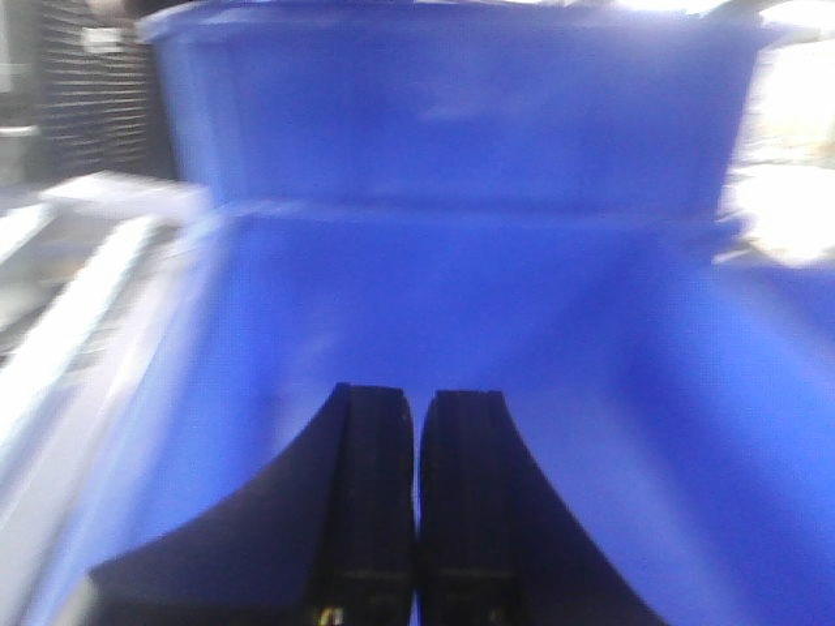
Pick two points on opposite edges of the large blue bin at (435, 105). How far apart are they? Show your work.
Physical size: about 44.7 cm
Edges: (169, 98), (740, 115)
Size in pixels = sqrt((740 - 169)^2 + (115 - 98)^2) = 571 px
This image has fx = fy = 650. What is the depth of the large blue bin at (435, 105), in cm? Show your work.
Depth = focal length * physical size / size in pixels = 650 * 44.7 / 571 = 50.9 cm
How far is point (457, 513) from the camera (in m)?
0.08
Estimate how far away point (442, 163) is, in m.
0.51
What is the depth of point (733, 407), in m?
0.40
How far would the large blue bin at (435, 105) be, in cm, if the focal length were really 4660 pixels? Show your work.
Depth = focal length * physical size / size in pixels = 4660 * 44.7 / 571 = 364.8 cm
